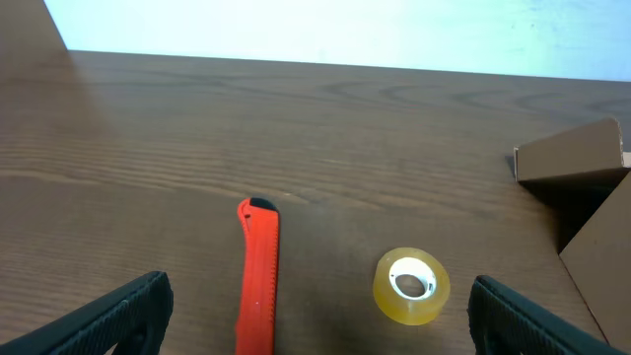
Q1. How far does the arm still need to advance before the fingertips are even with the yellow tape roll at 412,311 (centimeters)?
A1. 8.8 centimeters

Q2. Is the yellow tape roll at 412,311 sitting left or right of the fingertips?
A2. right

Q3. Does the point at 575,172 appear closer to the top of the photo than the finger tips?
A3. yes

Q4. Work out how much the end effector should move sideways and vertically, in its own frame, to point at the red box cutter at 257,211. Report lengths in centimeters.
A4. 5.3 centimeters to the left, 8.0 centimeters down

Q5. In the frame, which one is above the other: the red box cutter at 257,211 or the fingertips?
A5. the red box cutter at 257,211

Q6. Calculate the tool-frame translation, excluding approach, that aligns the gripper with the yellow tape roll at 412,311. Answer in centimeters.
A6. 6.6 centimeters to the right, 10.9 centimeters down

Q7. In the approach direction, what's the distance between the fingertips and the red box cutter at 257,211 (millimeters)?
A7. 172 millimeters

